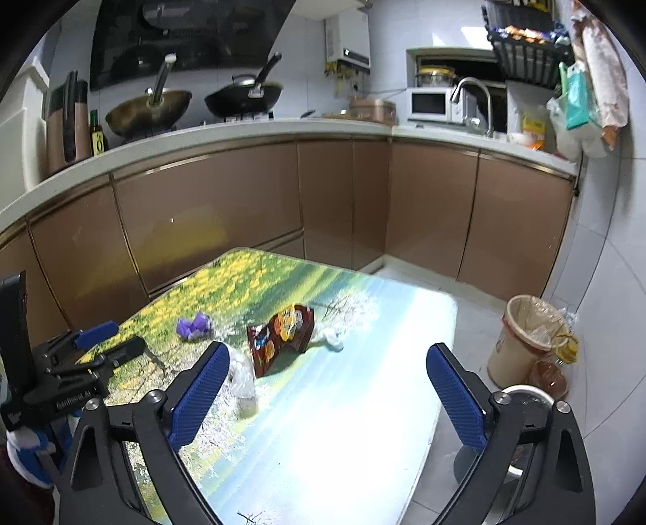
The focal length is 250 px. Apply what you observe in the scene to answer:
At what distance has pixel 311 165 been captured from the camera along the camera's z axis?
0.817 meters

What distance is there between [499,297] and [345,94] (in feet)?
5.437

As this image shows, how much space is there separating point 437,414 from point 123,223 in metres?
0.717

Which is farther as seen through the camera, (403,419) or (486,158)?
(486,158)

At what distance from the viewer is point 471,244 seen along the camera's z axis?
1.040 m

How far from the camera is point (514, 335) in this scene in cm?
60.6

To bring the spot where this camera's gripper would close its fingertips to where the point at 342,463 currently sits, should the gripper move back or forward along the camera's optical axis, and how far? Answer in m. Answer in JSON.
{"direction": "forward", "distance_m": 0.083}

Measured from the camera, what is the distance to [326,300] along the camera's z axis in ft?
1.536

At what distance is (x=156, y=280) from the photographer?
555mm

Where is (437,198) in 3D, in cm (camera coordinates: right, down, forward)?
(52.2, -36.6, 107.5)

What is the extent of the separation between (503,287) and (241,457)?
1234 mm

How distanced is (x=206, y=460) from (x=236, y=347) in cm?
19.2

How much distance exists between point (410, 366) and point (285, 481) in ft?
0.741

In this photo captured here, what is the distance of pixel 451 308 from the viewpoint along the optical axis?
0.425 m

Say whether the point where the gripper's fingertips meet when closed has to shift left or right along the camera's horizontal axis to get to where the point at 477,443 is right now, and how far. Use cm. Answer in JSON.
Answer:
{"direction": "right", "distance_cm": 4.7}

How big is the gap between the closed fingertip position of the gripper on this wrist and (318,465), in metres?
0.188

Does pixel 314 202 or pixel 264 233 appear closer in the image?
pixel 264 233

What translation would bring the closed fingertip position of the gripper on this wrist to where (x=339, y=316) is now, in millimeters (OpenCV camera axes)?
(18, 35, 297)

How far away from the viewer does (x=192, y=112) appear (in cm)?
86.0

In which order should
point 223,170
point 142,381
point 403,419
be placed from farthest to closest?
point 223,170
point 142,381
point 403,419

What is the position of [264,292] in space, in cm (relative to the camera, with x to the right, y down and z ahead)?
(-12.9, 3.7, 49.3)

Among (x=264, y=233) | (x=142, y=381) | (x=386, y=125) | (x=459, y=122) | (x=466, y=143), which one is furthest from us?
(x=459, y=122)

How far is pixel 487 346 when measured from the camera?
89.3cm

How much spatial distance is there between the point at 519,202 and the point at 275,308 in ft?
3.411

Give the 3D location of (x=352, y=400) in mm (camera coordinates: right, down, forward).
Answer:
(31, 158, 286)

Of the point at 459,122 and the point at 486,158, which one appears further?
the point at 459,122

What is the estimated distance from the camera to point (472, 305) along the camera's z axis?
113.4 centimetres
